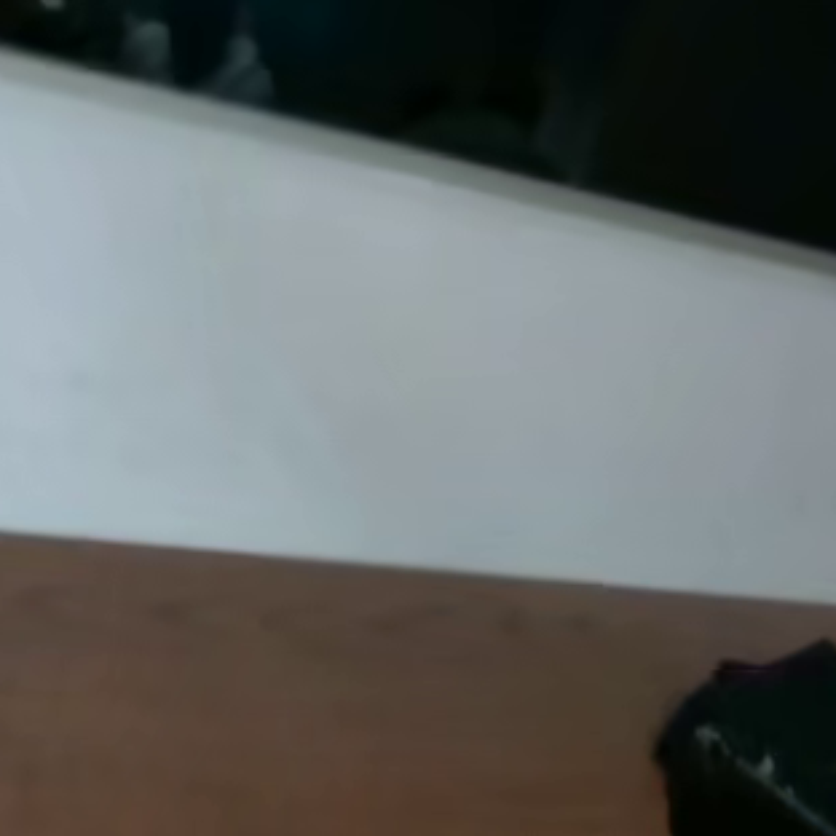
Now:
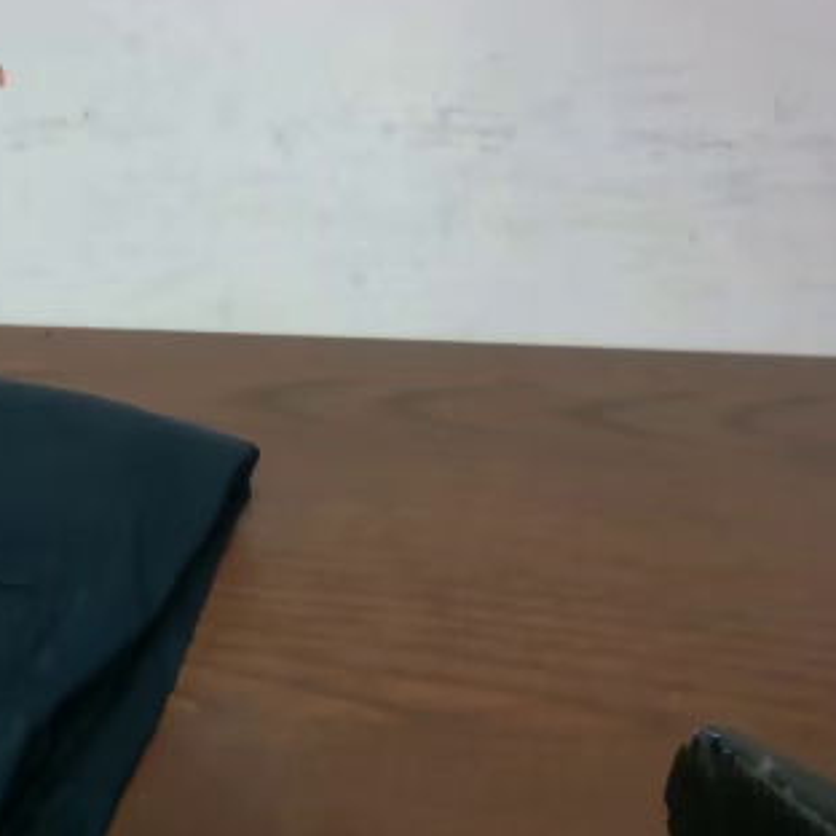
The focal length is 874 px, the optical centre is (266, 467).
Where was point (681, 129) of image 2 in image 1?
[250, 406]
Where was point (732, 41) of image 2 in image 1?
[283, 354]
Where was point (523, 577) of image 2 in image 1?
[93, 758]
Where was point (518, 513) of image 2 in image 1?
[101, 702]
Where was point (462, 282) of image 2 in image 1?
[89, 495]
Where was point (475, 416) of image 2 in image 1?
[85, 612]
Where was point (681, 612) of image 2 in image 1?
[197, 782]
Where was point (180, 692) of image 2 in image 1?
out of view
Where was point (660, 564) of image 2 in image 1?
[192, 743]
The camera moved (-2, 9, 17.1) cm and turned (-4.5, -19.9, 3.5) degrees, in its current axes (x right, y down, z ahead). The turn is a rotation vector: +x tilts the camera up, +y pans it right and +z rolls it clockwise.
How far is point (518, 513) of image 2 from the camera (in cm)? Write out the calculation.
In image 1: (101, 702)
Lens distortion: small
Corrected for the turn = (101, 702) rotated by (4.5, 19.9, -3.5) degrees = (420, 629)
Parallax in y = 629 − 513 = 116 px
Pixels from centre = 629 − 467 = 162 px
Depth = (focal length × move down − pixels from centre × move ahead) ÷ parallax = (874 × 9 − 162 × 17.1) ÷ 116 = (7866 − 2770.2) ÷ 116 = 5095.8 ÷ 116 = 43.9 cm
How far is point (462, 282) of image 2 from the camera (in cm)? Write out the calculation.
In image 1: (89, 495)
Lens distortion: small
Corrected for the turn = (89, 495) rotated by (4.5, 19.9, -3.5) degrees = (396, 427)
Parallax in y = 427 − 282 = 145 px
Pixels from centre = 427 − 467 = -40 px
Depth = (focal length × move down − pixels from centre × move ahead) ÷ parallax = (874 × 9 − (-40) × 17.1) ÷ 145 = (7866 − (-684)) ÷ 145 = 8550 ÷ 145 = 59.0 cm
